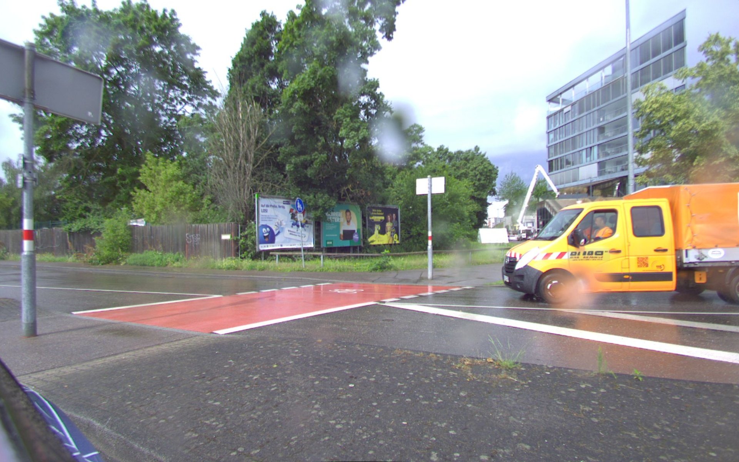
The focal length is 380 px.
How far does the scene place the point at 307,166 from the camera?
67.8 feet

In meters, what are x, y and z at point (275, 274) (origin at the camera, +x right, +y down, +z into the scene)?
(-3.64, 1.78, 15.73)

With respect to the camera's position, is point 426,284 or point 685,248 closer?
point 685,248

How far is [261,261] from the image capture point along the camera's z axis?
654 inches

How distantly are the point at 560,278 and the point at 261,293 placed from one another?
13.6 meters

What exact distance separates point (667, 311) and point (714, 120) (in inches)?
344

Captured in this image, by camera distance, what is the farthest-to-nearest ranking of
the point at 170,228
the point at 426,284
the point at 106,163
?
the point at 106,163 → the point at 170,228 → the point at 426,284

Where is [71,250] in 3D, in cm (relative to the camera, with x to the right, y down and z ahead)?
(-1766, 122, 2317)

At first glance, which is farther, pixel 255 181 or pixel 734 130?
pixel 255 181

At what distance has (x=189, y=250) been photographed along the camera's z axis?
1910 cm

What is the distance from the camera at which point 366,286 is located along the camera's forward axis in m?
11.7

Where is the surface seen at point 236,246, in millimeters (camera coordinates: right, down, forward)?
(-5959, 788, 18022)

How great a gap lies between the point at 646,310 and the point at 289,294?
15.2 meters

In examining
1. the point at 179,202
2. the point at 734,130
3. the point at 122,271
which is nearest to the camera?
the point at 734,130

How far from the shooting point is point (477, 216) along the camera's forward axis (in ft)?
223

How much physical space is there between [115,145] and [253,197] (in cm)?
1869

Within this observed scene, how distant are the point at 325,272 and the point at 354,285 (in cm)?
362

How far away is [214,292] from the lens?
18.1 metres

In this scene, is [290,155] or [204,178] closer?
[290,155]

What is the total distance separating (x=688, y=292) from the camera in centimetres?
794

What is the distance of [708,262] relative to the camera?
7782mm

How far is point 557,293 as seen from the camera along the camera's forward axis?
27.4ft

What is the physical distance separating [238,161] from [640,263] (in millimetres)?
15955
